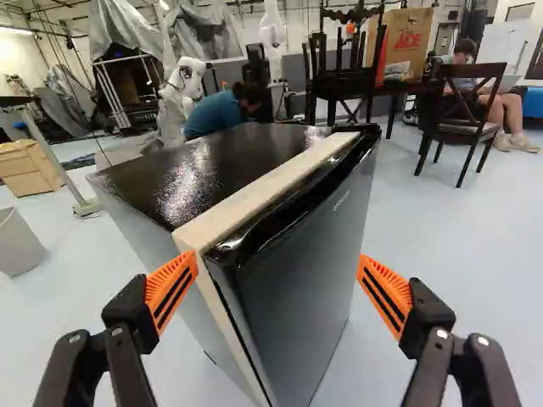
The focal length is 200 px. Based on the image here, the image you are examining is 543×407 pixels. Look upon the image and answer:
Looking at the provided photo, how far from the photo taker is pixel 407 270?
104.4 centimetres

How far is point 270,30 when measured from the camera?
60.23 inches

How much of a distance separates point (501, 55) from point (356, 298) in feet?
22.54

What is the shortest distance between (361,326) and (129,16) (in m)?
5.60

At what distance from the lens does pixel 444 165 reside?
6.600 ft

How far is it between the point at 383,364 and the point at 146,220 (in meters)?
0.89

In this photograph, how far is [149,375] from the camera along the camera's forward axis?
750mm

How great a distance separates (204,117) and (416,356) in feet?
6.11

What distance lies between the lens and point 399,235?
1.27 m

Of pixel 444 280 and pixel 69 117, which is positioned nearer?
pixel 444 280

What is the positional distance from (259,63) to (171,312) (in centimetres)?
252.9

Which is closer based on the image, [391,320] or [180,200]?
[391,320]

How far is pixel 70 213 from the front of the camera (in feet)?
6.16

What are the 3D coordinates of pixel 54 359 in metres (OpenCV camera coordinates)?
(-0.101, 0.066, 0.085)

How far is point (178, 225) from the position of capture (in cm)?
21.6

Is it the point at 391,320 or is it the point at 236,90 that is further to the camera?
the point at 236,90

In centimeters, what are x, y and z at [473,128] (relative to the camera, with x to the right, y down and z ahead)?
(148.1, -64.6, 151.8)

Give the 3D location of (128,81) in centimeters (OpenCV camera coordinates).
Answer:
(-313.4, -269.8, 407.3)

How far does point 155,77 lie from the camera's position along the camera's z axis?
4024mm

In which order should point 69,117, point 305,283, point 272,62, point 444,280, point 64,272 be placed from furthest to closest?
point 69,117, point 272,62, point 64,272, point 444,280, point 305,283

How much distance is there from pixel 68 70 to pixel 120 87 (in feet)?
8.31

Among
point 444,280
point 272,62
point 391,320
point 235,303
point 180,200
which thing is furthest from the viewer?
point 272,62

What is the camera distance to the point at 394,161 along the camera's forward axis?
2.21 metres
